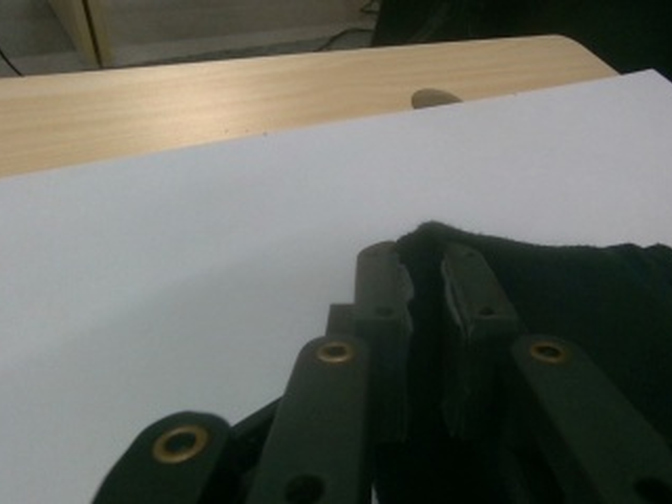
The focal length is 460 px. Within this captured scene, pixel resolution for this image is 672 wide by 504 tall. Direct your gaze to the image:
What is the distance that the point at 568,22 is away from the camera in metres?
1.079

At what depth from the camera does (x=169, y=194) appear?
213 mm

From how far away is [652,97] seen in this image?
37.8cm

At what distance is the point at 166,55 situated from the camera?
1403mm

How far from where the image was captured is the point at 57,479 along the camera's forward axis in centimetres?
14.0

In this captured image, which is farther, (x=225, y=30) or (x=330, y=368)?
(x=225, y=30)

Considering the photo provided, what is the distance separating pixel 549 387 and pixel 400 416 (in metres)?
0.029

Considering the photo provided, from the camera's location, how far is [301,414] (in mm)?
59

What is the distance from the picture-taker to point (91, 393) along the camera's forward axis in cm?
15.6

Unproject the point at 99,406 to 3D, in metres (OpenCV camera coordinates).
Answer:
(-0.076, 0.050, 0.154)

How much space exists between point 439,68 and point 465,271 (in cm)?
33.1

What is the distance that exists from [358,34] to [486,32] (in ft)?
1.916

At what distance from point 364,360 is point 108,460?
11.6 centimetres

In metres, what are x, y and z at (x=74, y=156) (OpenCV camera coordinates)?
(-0.134, -0.049, 0.246)

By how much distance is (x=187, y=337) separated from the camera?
0.173 m

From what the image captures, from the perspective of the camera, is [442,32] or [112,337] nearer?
[112,337]

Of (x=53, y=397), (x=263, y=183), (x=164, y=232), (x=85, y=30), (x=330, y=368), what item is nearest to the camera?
(x=330, y=368)
